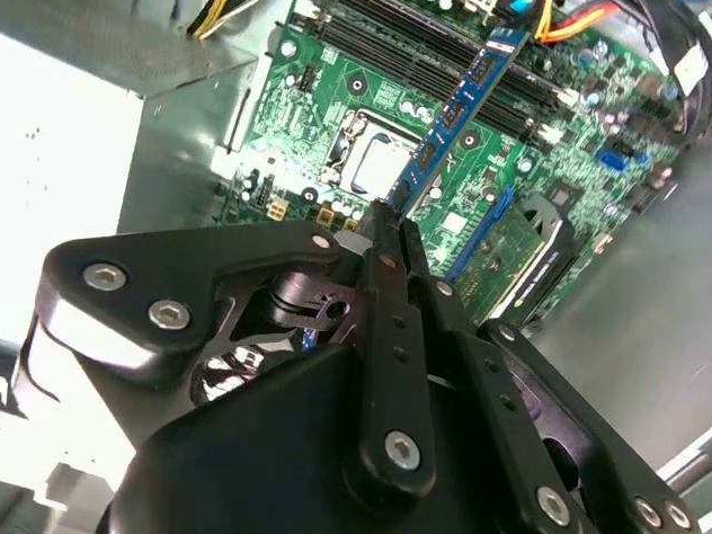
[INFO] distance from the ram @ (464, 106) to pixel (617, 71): 146 mm
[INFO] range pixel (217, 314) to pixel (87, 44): 118 mm
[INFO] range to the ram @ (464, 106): 163 mm
